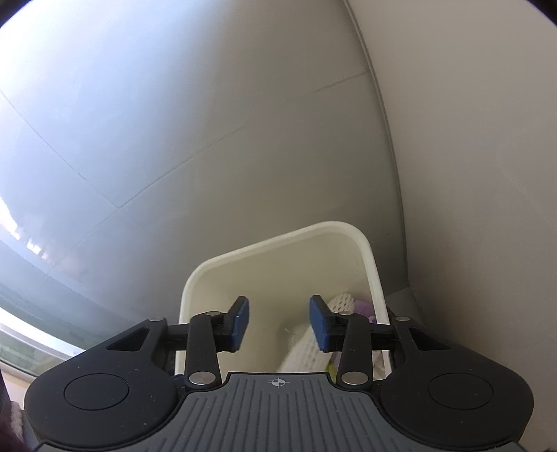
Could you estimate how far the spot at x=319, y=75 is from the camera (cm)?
19.8 cm
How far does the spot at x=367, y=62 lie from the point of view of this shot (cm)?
18.8 cm
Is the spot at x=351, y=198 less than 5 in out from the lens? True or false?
False
